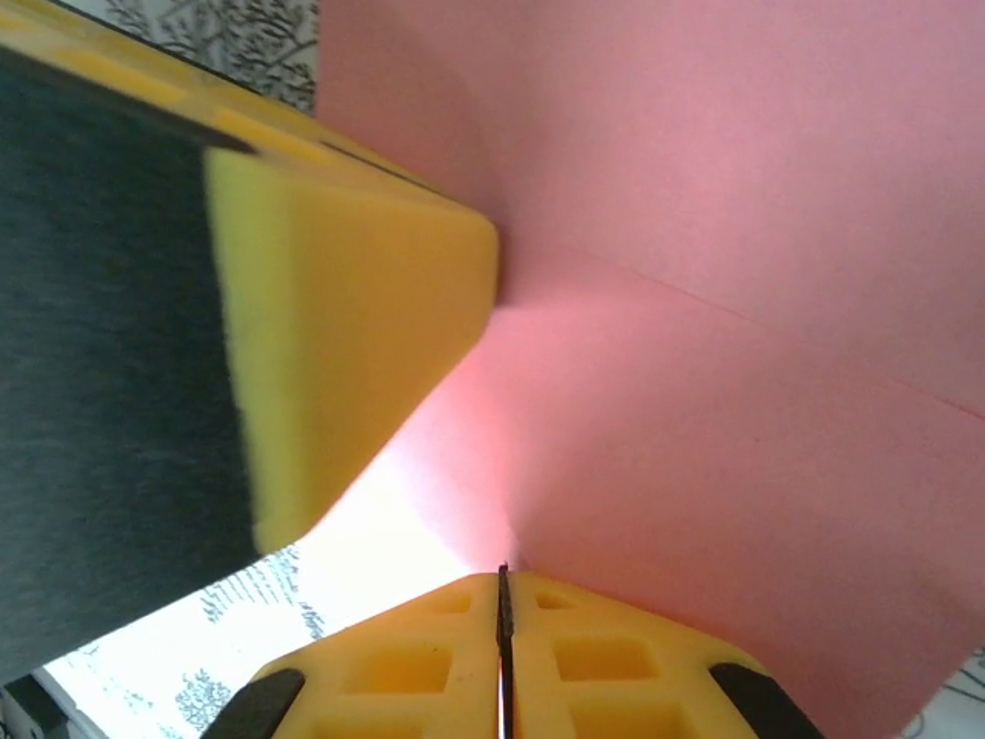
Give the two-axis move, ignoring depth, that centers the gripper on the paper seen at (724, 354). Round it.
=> 2 centimetres to the right, then 5 centimetres up
